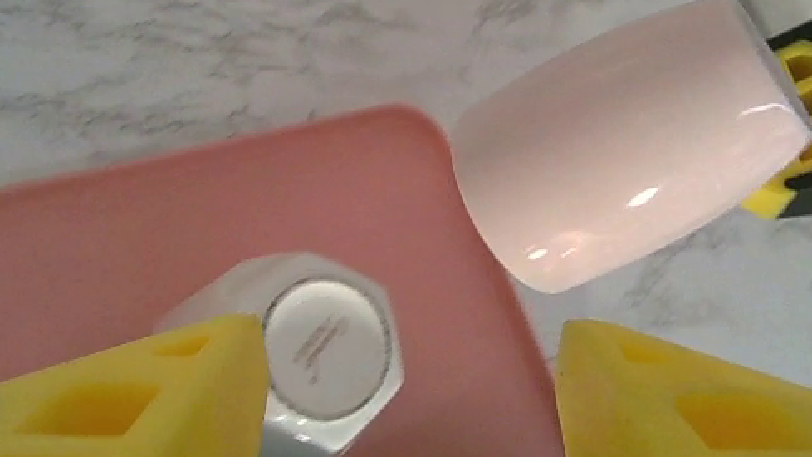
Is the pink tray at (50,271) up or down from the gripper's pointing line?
In the gripper's frame, pointing straight at the pink tray at (50,271) requires the gripper to move down.
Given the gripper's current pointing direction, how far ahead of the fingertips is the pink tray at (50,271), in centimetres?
Depth-wise, along the approach, the pink tray at (50,271) lies in front of the fingers by 14.3 centimetres.
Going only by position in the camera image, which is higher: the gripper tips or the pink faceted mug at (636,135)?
The pink faceted mug at (636,135) is higher in the camera image.
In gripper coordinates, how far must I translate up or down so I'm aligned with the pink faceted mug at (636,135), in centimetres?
For the arm to point straight at the pink faceted mug at (636,135), its up/down shift in the gripper's frame is 2.1 centimetres down.
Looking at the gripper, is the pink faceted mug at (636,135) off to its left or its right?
To reach the pink faceted mug at (636,135), the hand has to go right.
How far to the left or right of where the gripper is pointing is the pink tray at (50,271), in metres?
The horizontal offset in the image from the tool tip to the pink tray at (50,271) is 0.156 metres left.
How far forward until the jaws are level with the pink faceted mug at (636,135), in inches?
The axial distance from the jaws to the pink faceted mug at (636,135) is 4.2 inches.
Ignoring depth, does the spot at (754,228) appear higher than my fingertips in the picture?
Yes.
